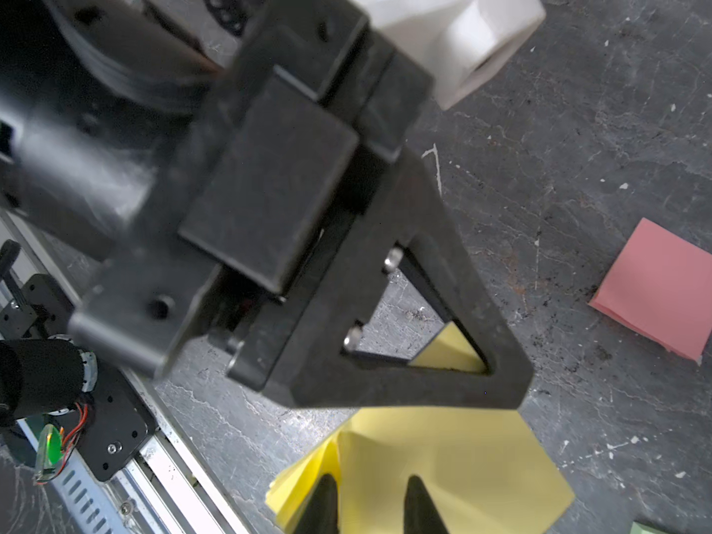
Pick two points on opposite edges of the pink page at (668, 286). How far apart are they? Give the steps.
Physical span ≈ 7.7 cm
Edges: (643, 334), (692, 244)
Span in the image = √((692 - 643)² + (334 - 244)²) = 102 px
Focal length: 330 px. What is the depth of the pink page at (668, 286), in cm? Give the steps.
Depth = focal length · physical span / span in the image = 330 · 7.7 / 102 = 24.9 cm
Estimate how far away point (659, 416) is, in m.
0.254
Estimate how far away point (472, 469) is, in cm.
11.2
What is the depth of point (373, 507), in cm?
10.4
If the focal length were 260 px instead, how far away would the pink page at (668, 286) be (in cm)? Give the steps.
Depth = focal length · physical span / span in the image = 260 · 7.7 / 102 = 19.6 cm
